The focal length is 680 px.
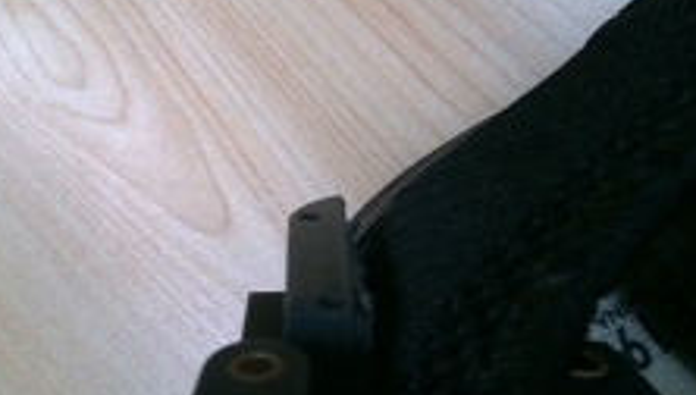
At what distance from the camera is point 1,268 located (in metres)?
0.16

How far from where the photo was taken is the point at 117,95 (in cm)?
16.0

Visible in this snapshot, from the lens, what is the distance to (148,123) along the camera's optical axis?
159mm

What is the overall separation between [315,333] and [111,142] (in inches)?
3.97

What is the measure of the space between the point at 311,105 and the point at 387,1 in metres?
0.03

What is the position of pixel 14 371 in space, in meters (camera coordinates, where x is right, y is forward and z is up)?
(-0.080, 0.159, -0.042)

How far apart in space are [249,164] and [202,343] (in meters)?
0.04

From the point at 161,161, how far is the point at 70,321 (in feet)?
0.14

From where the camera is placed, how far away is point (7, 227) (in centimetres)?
16.1

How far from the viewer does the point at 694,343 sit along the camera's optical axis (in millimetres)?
132

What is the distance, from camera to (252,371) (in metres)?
0.07

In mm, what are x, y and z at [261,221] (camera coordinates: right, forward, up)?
(-20, 155, -5)

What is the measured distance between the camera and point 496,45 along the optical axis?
0.15 m

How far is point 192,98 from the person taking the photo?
0.16 metres

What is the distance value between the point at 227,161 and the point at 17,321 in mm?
64

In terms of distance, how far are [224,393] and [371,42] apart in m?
0.10

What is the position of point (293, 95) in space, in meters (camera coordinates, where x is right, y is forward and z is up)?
(-0.013, 0.156, 0.023)

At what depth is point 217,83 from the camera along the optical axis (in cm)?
15.8
